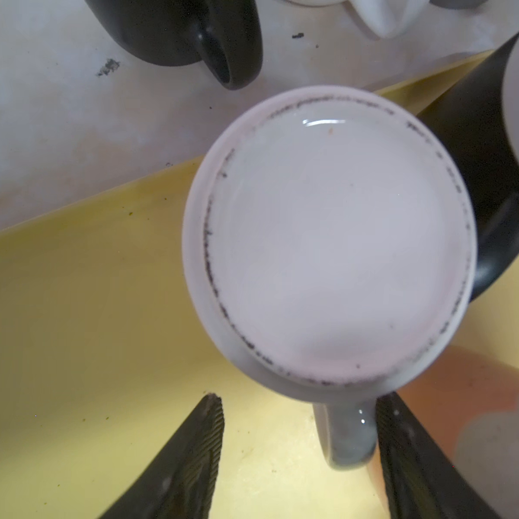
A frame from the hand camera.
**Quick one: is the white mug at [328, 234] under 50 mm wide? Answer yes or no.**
no

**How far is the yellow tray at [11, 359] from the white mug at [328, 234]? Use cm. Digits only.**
16

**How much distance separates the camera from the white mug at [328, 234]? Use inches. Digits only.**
3

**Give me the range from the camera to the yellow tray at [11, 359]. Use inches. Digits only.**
5

